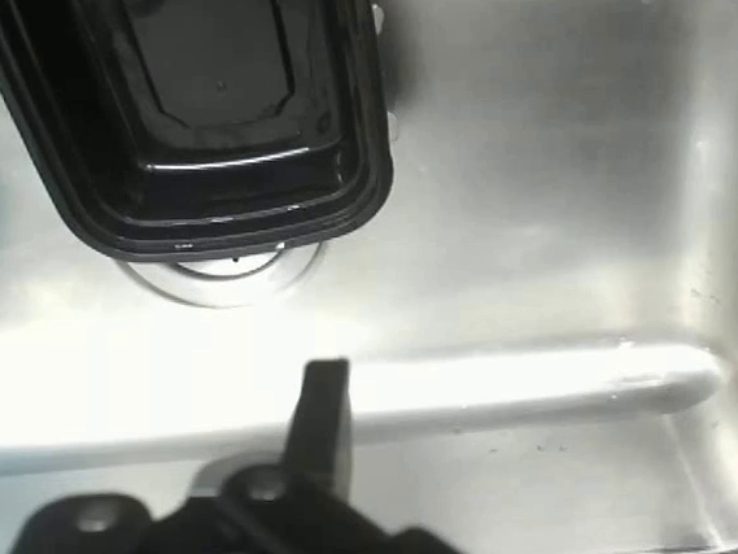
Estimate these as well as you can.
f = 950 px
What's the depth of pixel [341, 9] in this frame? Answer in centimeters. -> Pixel [341, 9] has a depth from the camera of 41 centimeters.
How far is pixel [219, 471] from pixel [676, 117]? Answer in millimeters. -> The direct distance between pixel [219, 471] and pixel [676, 117] works out to 319 millimeters.
